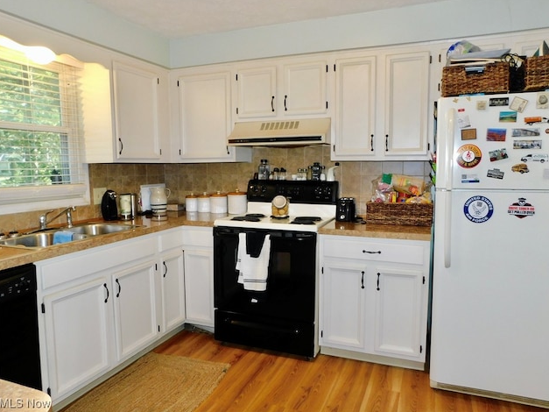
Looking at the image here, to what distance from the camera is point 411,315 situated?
2.51 meters

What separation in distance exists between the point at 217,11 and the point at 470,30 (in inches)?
66.0

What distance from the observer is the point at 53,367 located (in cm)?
205

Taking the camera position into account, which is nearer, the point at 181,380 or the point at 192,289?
the point at 181,380

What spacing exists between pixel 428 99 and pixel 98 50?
7.41 ft

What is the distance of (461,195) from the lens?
2131mm

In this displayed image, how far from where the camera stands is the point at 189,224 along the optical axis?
2983 millimetres

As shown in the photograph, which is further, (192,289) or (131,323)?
(192,289)

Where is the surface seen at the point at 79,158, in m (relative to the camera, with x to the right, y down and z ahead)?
(-1.42, -0.35, 2.91)

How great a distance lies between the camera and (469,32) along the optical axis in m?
2.57

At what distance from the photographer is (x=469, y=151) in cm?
209

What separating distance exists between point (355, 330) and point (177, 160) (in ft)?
6.51

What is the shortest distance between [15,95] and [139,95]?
2.73ft

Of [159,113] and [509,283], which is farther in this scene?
[159,113]

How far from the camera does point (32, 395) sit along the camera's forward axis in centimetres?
78

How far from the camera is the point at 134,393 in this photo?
233 cm

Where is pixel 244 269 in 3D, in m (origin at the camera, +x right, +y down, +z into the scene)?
(-0.20, 0.43, 2.70)

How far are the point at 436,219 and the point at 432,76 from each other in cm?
108

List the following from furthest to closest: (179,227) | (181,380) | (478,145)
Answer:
1. (179,227)
2. (181,380)
3. (478,145)

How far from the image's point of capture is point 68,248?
208 centimetres

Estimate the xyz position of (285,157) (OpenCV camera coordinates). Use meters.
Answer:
(0.10, -0.41, 3.38)

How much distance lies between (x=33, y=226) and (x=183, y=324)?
4.33 feet

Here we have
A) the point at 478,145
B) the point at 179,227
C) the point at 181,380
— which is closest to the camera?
the point at 478,145
